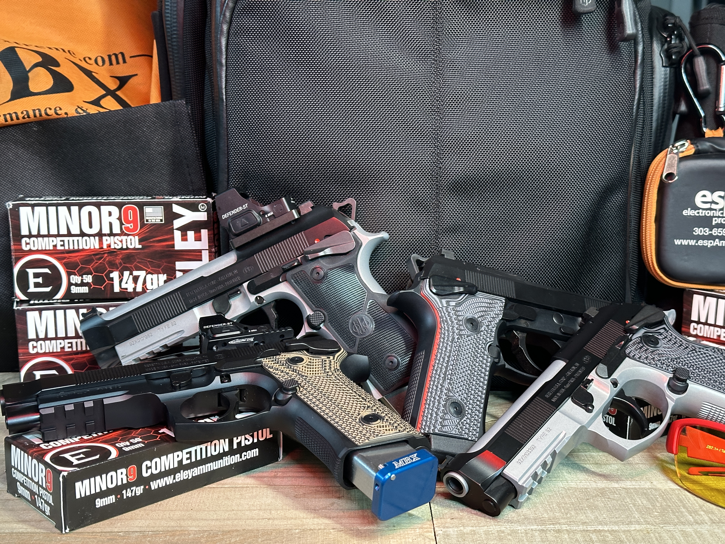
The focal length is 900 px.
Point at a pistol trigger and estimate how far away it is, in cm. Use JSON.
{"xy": [522, 352], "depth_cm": 52.7}
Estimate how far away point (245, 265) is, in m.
0.527
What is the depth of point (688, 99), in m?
0.582
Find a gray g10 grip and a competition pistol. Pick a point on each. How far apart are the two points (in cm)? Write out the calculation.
Gray g10 grip: at (449, 360), depth ≈ 47.6 cm
Competition pistol: at (269, 276), depth ≈ 52.7 cm
Offset across the image ≈ 11.0 cm
Depth offset = 52.7 - 47.6 = 5.1 cm
Distance = sqrt(offset across the image^2 + depth offset^2) = sqrt(11.0^2 + 5.1^2) = 12.1 cm
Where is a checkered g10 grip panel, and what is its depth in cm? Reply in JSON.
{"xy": [339, 398], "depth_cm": 43.9}
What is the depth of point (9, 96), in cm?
55.6
